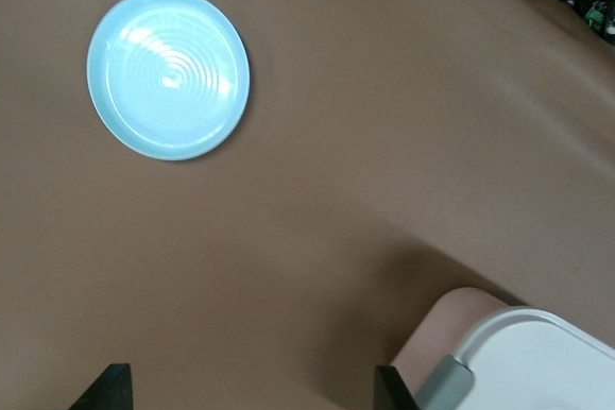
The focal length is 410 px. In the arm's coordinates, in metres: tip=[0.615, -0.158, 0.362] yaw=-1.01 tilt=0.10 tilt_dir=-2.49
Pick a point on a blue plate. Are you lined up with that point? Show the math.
Blue plate: pixel (167, 66)
Going straight down, the gripper lands at: (267, 228)
Gap right in the picture ≈ -0.112 m
Gap up in the picture ≈ 0.196 m
Picture right, in the arm's axes = (cos(yaw), sin(yaw)) = (cos(-1.01), sin(-1.01)) = (0.532, -0.847)
Picture up, in the arm's axes = (-sin(yaw), cos(yaw)) = (0.847, 0.532)
Move = gap right × picture right + gap up × picture up = -0.112 × (0.532, -0.847) + 0.196 × (0.847, 0.532) = (0.106, 0.199) m
Target = tip + move = (0.615, -0.158) + (0.106, 0.199) = (0.721, 0.041) m
Length of the move = √(0.106² + 0.199²) = 0.225 m
Lined up (within 0.02 m)? 0.225 ≥ 0.02, so no
